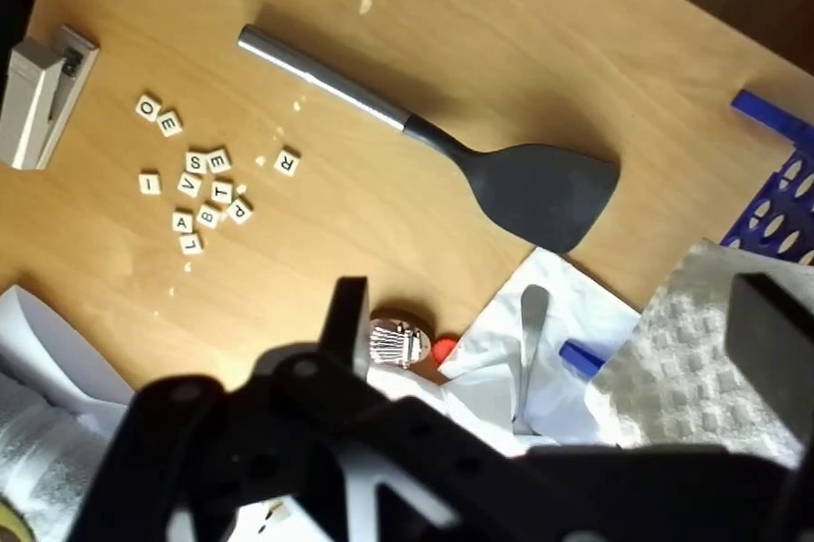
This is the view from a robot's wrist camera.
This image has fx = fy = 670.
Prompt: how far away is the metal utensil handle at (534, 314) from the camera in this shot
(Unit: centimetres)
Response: ~61.7 cm

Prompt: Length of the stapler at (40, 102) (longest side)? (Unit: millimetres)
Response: ~137 mm

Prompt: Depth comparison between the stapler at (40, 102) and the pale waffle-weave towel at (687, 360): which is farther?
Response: the stapler

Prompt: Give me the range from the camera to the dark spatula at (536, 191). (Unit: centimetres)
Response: ~55.5 cm

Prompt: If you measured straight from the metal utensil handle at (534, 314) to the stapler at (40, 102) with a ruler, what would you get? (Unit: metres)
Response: ~0.475 m

